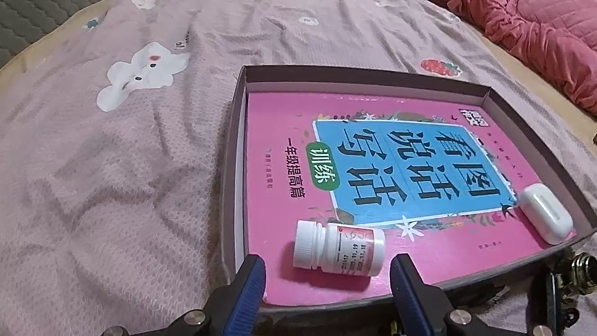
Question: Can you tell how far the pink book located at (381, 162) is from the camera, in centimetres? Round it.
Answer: About 23cm.

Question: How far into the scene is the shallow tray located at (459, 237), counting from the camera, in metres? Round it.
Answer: About 0.19m.

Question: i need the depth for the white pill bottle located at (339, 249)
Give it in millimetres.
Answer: About 140mm.

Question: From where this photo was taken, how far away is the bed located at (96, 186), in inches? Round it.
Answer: About 7in.

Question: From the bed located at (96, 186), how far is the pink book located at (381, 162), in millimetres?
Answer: About 223mm.

